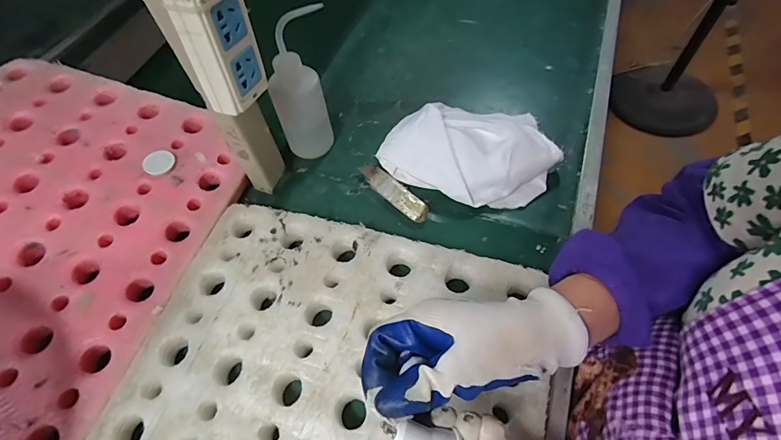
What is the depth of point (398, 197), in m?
0.483
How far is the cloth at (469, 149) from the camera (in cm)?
49.1
